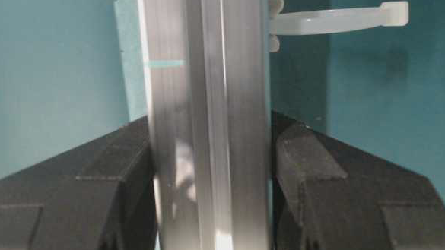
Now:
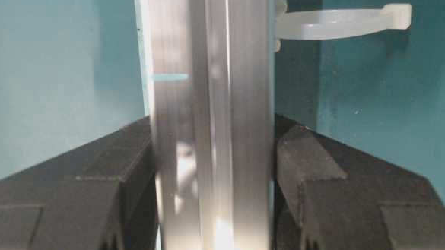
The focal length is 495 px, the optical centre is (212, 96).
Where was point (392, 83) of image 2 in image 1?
[360, 73]
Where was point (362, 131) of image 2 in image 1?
[334, 119]
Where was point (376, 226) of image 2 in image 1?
on the gripper
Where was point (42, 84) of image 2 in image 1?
[36, 80]
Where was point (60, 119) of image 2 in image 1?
[53, 113]
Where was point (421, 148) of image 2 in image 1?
[389, 134]
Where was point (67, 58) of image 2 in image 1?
[58, 56]
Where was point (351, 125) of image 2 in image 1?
[323, 113]
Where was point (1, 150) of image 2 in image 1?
out of view
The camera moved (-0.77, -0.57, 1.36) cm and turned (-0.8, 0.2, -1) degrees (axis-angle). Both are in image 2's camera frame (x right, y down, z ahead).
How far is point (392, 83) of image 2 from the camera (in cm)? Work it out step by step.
In image 1: (360, 73)
Lens distortion: small
With the camera's turn undone = (360, 73) rotated by (0.8, -0.2, 1) degrees = (359, 69)
Shift in x = 359 - 392 = -33 px
Pixels from centre = 359 - 212 = 147 px
Depth = (focal length × move right - pixels from centre × move ahead) / shift = (495 × (-0.77) - 147 × 1.36) / (-33) = (-381.15 - 199.92) / (-33) = -581.07 / (-33) = 17.6 cm
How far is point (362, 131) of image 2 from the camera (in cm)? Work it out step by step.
In image 1: (334, 119)
Lens distortion: small
With the camera's turn undone = (334, 119) rotated by (0.8, -0.2, 1) degrees = (332, 114)
Shift in x = 332 - 362 = -30 px
Pixels from centre = 332 - 212 = 120 px
Depth = (focal length × move right - pixels from centre × move ahead) / shift = (495 × (-0.77) - 120 × 1.36) / (-30) = (-381.15 - 163.2) / (-30) = -544.35 / (-30) = 18.1 cm
